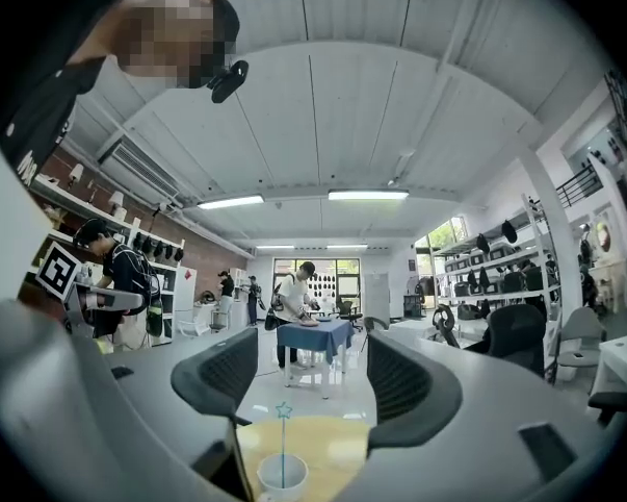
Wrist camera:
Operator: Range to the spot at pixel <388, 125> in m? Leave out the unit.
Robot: 1.41
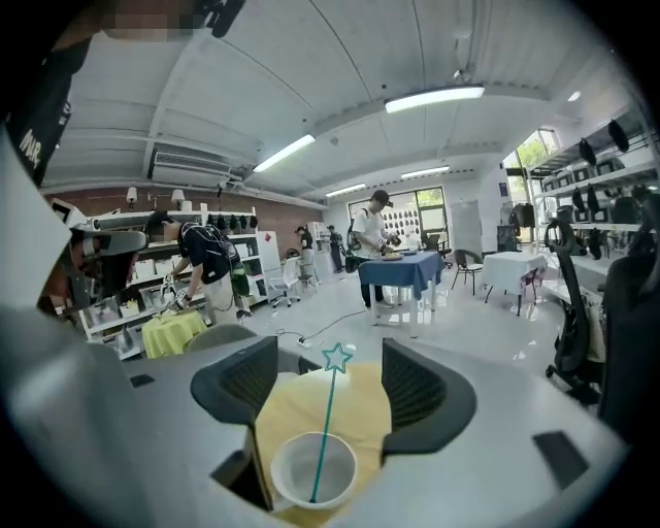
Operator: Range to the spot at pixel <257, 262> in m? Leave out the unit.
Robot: 3.05
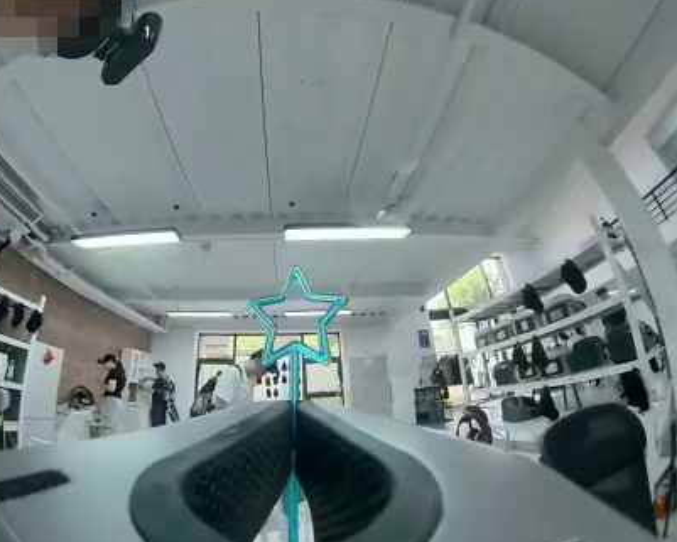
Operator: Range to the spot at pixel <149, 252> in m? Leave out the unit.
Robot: 2.87
